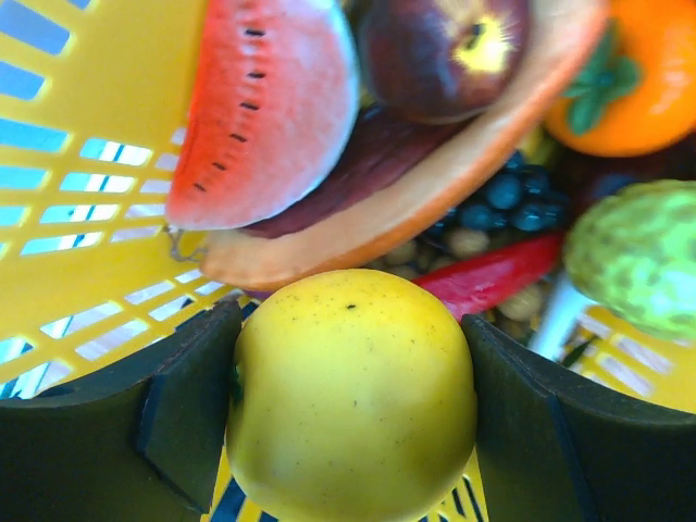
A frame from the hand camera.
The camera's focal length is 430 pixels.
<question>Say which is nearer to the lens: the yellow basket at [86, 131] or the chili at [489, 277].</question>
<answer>The yellow basket</answer>
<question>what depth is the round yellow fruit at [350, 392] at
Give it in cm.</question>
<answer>9.9 centimeters</answer>
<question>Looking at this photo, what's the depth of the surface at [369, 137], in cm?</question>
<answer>23.6 centimeters</answer>
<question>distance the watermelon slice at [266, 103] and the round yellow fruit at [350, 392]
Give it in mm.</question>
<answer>147 millimeters</answer>
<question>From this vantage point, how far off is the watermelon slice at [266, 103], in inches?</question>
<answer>7.7 inches</answer>
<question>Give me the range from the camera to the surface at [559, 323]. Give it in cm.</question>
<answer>24.9 centimeters</answer>
